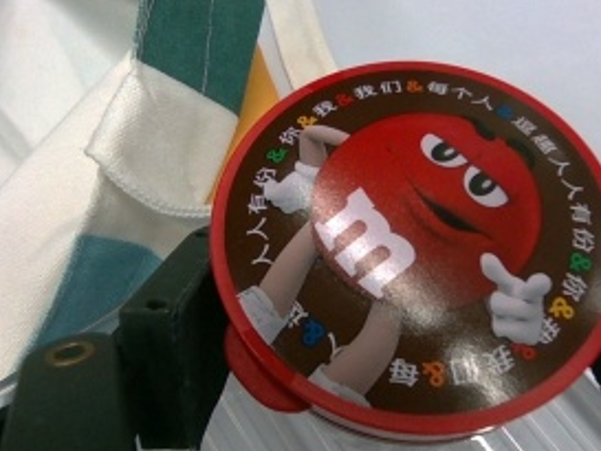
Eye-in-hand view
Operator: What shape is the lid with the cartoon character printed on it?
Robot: The lid is round, like a disc.
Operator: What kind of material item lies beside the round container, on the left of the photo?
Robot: White, green and yellow fabric
Operator: How much distance separates the camera from the spot at column 100, row 185? Round it. Reply in plain English.
Robot: The z-distance from the camera to the spot at column 100, row 185 is 12 cm.
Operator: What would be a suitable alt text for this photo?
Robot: A black gripper beside a round container with a red cartoon candy character on its lid, near some colourful fabric.
Operator: What's the camera depth reading for the round red candy tub at column 421, row 245? Round it. Reply in plain English.
Robot: The photo places the round red candy tub at column 421, row 245 at a depth of 8 cm.
